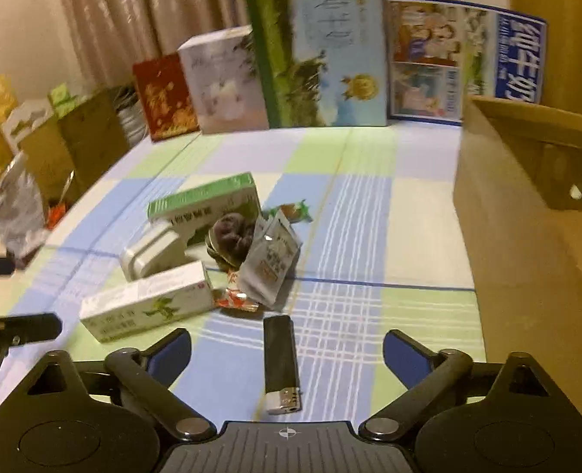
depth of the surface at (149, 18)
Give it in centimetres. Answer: 120.5
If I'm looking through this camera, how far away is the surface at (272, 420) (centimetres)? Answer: 20.3
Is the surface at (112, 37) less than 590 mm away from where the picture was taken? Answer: No
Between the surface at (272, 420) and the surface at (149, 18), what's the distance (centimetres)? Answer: 170.8
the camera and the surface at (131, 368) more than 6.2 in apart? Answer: No
